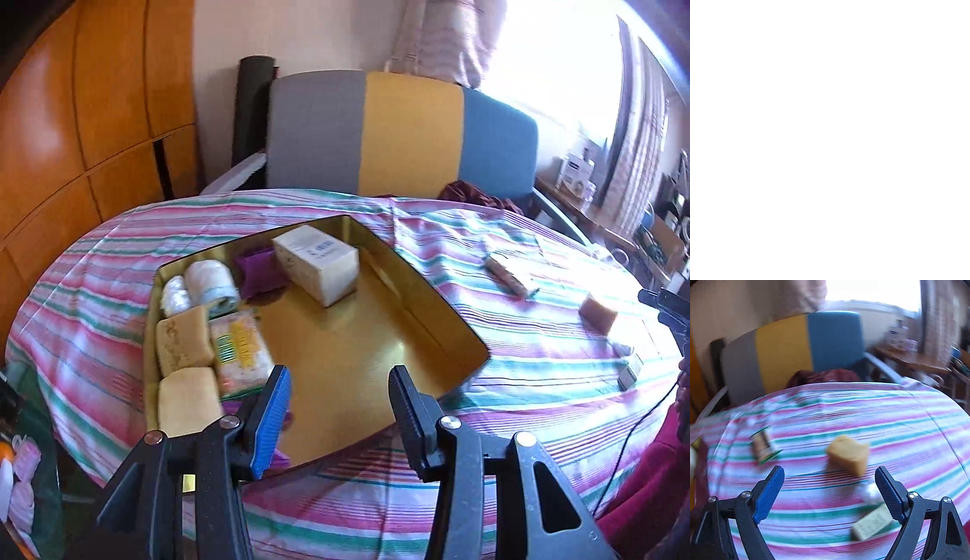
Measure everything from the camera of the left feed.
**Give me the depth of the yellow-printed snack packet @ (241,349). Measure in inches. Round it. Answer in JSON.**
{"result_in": 9}

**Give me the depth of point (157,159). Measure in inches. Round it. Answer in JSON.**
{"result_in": 33}

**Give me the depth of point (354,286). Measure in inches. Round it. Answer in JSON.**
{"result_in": 12}

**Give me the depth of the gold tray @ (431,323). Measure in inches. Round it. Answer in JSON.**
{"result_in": 10}

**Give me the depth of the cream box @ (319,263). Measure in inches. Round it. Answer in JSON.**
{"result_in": 10}

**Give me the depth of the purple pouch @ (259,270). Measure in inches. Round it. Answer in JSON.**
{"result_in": 12}

